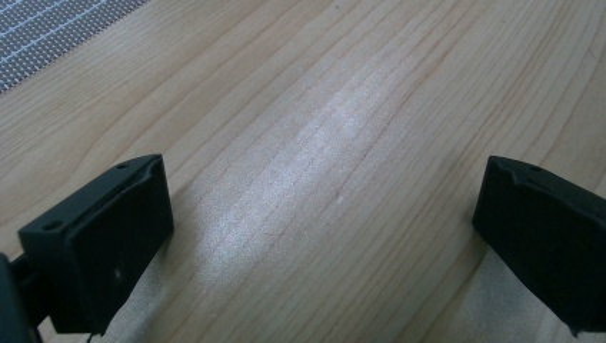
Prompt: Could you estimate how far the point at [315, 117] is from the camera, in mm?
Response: 112 mm

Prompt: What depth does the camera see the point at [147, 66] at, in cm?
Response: 11.9 cm

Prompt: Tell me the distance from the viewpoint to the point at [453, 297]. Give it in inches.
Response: 3.5 in

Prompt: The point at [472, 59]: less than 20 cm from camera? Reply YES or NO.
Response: YES

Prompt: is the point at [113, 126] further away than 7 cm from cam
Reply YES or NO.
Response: YES

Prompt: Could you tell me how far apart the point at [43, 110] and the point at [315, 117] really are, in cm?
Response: 9.8 cm

